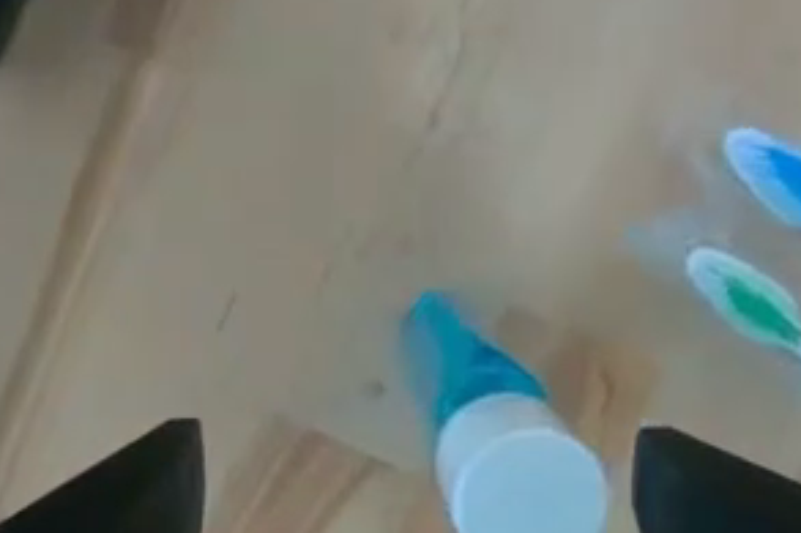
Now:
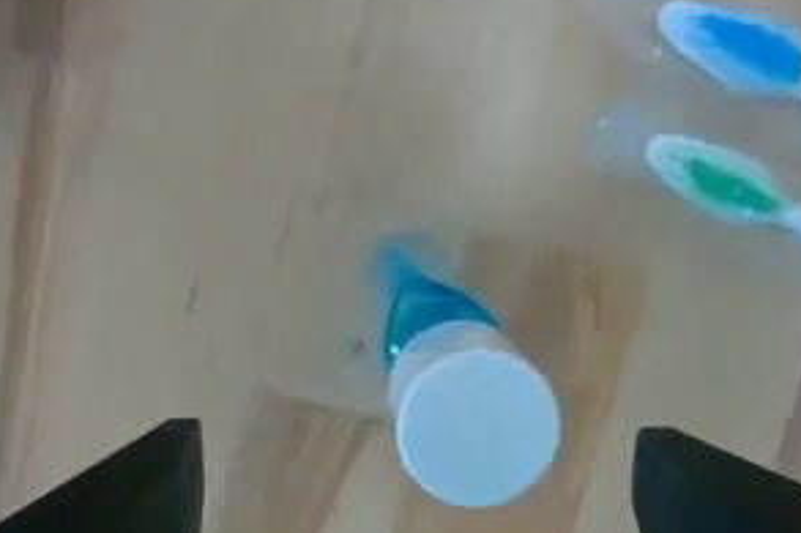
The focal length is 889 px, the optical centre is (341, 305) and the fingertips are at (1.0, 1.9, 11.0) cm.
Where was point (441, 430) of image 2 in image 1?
[500, 502]
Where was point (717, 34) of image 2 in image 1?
[777, 166]
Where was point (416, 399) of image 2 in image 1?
[482, 466]
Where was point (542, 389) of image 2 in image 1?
[597, 477]
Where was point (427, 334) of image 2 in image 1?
[488, 401]
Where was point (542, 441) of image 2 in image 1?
[588, 527]
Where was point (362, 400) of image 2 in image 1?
[374, 442]
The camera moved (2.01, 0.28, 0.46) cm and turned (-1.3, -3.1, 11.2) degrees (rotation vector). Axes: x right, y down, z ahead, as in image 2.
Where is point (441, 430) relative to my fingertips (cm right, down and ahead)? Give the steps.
In image 1: (500, 502)
Lens distortion: small
Corrected for the turn = (500, 502) rotated by (1.3, 3.1, -11.2) degrees = (583, 444)
Shift in x = 583 − 441 = 142 px
Pixels from centre = 583 − 341 = 242 px
Depth = (focal length × move right − pixels from centre × move ahead) / shift = (889 × 2.01 − 242 × 0.46) / 142 = (1786.89 − 111.32) / 142 = 1675.57 / 142 = 11.8 cm
Right of the camera = (x − centre x) × depth / focal length = (441 − 341) × 11.8 / 889 = 1.3 cm
Down from the camera = (y − centre y) × depth / focal length = (430 − 305) × 11.8 / 889 = 1.7 cm
Offset = (right, down, depth) − fingertips = (1.3, 1.7, 11.8) − (1.0, 1.9, 11.0) = (0.3, -0.2, 0.8) cm
Would closing now pinch that exact spot? maybe
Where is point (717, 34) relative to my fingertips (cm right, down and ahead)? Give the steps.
In image 1: (777, 166)
Lens distortion: small
Corrected for the turn = (777, 166) rotated by (1.3, 3.1, -11.2) degrees = (801, 52)
Shift in x = 801 − 717 = 84 px
Pixels from centre = 801 − 341 = 460 px
Depth = (focal length × move right − pixels from centre × move ahead) / shift = (889 × 2.01 − 460 × 0.46) / 84 = (1786.89 − 211.6) / 84 = 1575.29 / 84 = 18.8 cm
Right of the camera = (x − centre x) × depth / focal length = (717 − 341) × 18.8 / 889 = 8.0 cm
Down from the camera = (y − centre y) × depth / focal length = (34 − 305) × 18.8 / 889 = -5.7 cm
Offset = (right, down, depth) − fingertips = (8.0, -5.7, 18.8) − (1.0, 1.9, 11.0) = (7.0, -7.6, 7.8) cm
Would closing now pinch that exact spot? no
